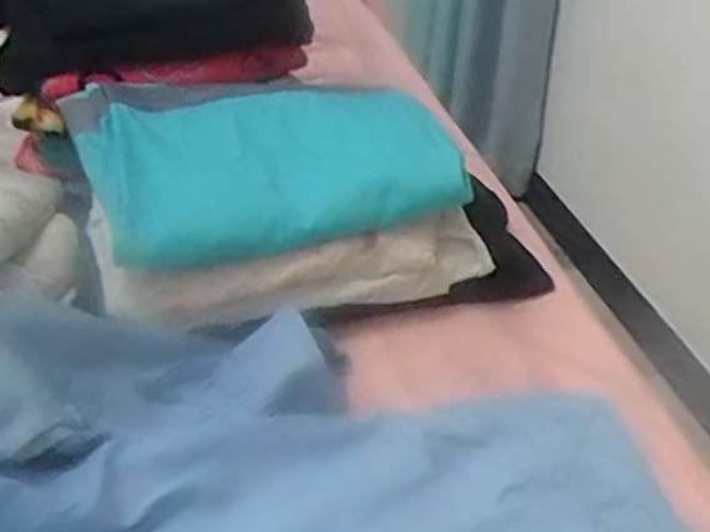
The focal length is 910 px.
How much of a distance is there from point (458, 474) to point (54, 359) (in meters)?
0.27

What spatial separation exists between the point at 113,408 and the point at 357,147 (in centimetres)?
26.3

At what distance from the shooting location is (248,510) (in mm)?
552

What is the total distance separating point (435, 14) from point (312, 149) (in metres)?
1.05

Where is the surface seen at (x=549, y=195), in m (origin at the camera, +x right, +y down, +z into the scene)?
(0.373, -0.136, 1.743)

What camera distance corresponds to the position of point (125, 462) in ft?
1.82

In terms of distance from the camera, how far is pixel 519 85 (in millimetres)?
1633

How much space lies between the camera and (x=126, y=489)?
542mm

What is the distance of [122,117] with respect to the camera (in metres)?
0.66

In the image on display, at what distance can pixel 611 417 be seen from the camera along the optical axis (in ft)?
2.07

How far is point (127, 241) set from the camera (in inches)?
24.23

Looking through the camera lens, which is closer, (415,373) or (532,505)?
(532,505)

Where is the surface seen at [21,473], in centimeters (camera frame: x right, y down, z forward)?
(-18.9, 11.8, 51.4)

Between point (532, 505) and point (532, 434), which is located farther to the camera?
point (532, 434)

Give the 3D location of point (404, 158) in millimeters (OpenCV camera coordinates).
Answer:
(37, -82, 691)

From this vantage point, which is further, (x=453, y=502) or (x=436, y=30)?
(x=436, y=30)

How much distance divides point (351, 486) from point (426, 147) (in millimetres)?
268

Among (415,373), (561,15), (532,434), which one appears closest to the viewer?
(532,434)

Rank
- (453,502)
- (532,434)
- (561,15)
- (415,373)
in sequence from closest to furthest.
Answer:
(453,502) → (532,434) → (415,373) → (561,15)

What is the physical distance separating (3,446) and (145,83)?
1.144ft

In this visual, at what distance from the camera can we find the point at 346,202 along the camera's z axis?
66.8 centimetres

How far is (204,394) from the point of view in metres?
0.62

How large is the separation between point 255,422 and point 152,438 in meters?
0.07
